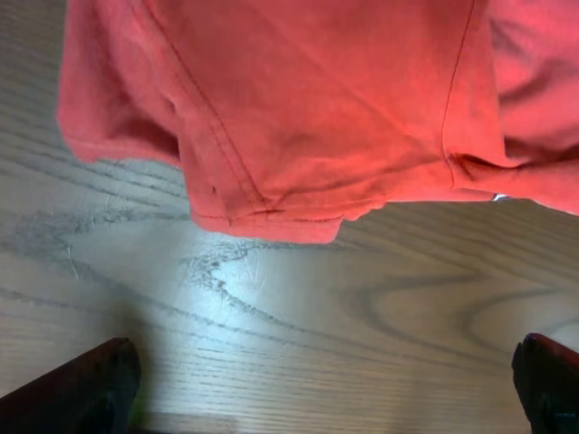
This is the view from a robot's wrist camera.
Please report the up or down distance, in the wrist camera image, between the gripper's pointing line and the coral cloth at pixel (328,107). I need it in cm. Tell me briefly.
Go 3.7 centimetres up.
Could you tell me how far to the left or right the coral cloth is from the fingers in cm? Tell me briefly.
For the coral cloth: 0.1 centimetres to the right.
How far does the hand need to go straight ahead to be even with the coral cloth in cm? Tell me briefly.
12.2 centimetres ahead.
